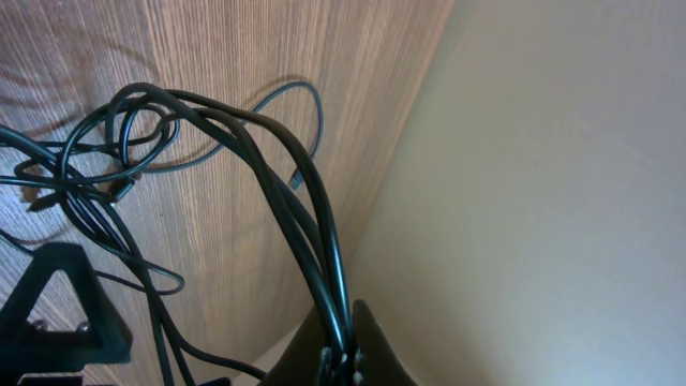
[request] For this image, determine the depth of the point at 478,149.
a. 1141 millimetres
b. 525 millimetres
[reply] b
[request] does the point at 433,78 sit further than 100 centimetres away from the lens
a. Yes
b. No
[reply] b
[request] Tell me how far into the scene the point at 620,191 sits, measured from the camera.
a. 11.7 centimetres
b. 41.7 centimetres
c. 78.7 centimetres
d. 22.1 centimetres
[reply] b
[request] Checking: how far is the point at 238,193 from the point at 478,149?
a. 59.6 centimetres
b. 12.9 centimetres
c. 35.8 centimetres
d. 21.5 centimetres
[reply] c
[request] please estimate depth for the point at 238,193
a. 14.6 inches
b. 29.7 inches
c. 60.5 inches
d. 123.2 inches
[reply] a
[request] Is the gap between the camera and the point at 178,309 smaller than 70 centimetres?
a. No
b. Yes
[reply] b
